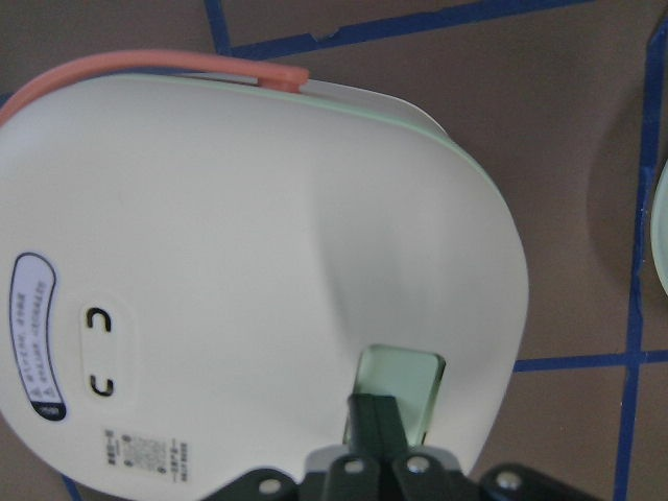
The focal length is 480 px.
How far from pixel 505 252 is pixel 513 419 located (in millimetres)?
271

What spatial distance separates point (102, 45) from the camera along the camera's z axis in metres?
0.295

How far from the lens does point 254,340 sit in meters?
0.146

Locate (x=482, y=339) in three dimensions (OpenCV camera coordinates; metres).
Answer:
(0.044, 0.028, 0.147)

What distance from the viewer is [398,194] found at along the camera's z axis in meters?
0.134

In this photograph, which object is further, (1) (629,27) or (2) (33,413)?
(1) (629,27)

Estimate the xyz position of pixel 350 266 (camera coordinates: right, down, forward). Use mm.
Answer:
(3, 5, 136)

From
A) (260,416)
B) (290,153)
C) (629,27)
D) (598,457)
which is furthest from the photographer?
(598,457)

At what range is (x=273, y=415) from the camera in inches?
6.16

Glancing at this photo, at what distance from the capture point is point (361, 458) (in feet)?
0.378

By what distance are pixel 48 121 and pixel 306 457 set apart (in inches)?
5.04

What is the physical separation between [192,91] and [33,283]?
7.7cm

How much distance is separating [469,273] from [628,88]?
0.210 meters

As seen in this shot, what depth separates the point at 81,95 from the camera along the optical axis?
0.459 ft

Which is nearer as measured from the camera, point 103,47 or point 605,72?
point 605,72

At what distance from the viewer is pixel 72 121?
136mm

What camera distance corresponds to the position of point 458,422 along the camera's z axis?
0.157 metres
